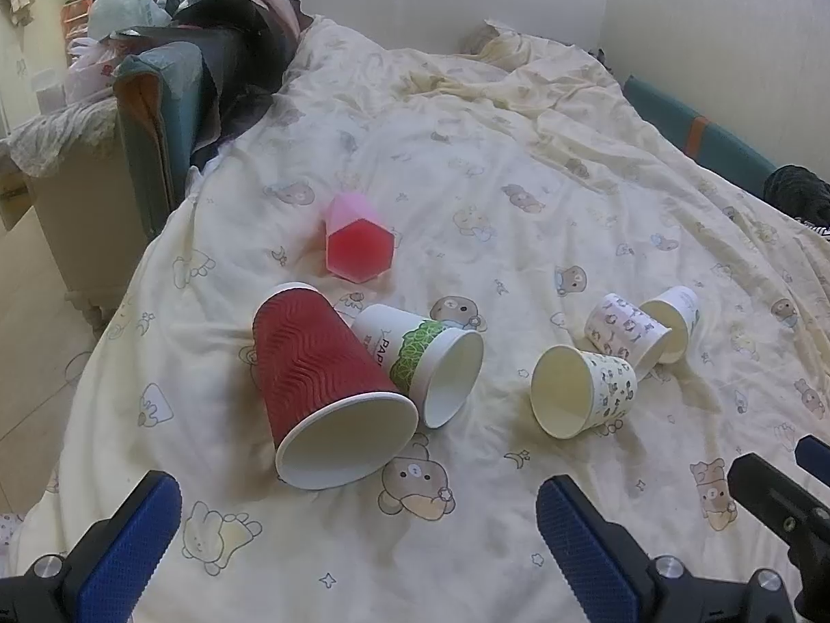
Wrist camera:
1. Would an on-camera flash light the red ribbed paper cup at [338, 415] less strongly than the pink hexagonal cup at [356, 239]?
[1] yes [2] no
[2] no
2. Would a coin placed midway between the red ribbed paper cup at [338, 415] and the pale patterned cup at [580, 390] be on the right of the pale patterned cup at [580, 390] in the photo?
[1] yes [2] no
[2] no
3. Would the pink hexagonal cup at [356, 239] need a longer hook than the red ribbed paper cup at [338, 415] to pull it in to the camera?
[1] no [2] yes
[2] yes
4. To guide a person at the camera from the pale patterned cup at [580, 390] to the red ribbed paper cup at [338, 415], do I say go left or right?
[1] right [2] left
[2] left
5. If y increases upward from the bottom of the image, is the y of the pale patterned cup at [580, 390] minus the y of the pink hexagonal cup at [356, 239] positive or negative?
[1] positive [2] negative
[2] negative
